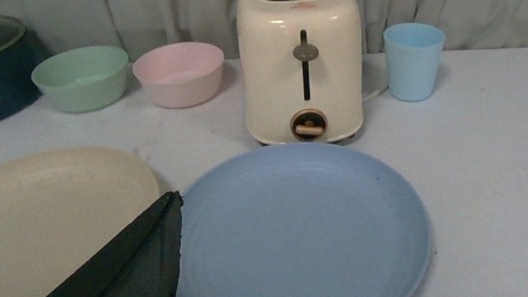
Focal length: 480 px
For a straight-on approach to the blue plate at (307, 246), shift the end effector 19 mm to the left and 255 mm down.
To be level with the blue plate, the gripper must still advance 211 mm.
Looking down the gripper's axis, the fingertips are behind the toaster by 341 mm.
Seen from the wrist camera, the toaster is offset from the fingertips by 28 mm to the left.
